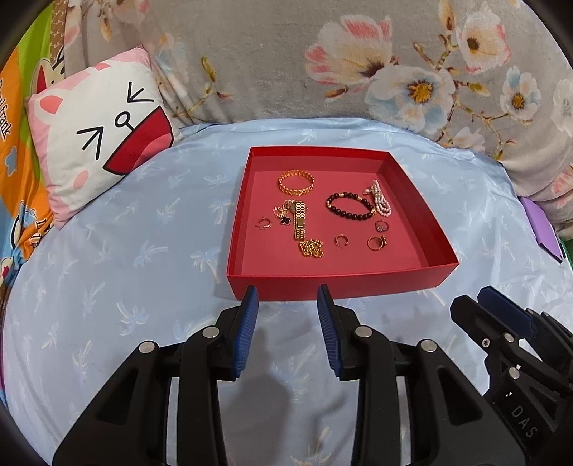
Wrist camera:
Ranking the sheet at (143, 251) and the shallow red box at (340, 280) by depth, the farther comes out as the sheet.
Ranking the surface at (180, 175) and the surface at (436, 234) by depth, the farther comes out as the surface at (180, 175).
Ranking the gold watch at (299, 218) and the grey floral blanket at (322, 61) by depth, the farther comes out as the grey floral blanket.
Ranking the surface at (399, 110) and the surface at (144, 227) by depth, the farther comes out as the surface at (399, 110).
